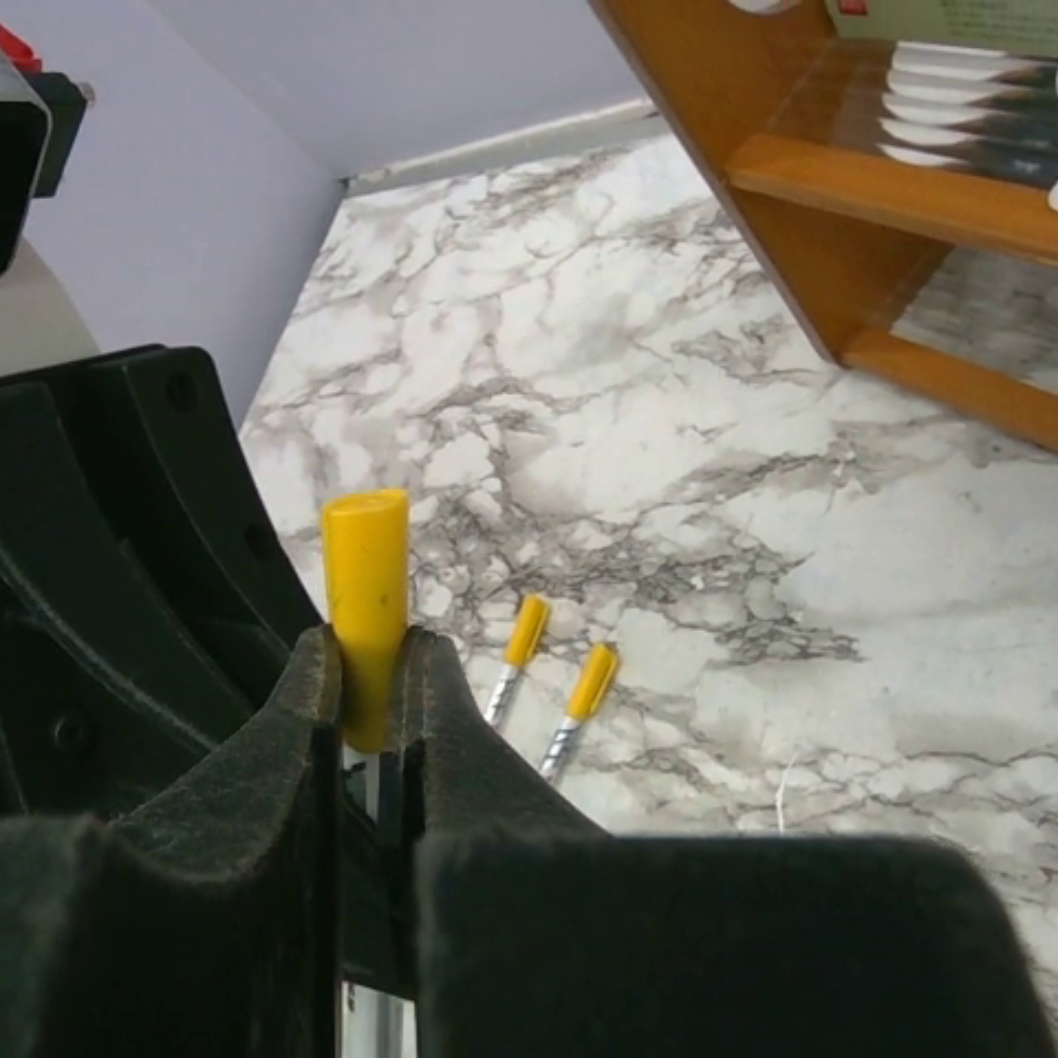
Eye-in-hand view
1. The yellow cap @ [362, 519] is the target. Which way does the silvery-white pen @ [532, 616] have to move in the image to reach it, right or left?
left
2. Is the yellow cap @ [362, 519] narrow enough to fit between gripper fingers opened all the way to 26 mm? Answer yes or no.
Yes.
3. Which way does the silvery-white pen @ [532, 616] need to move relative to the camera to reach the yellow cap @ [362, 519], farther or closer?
closer
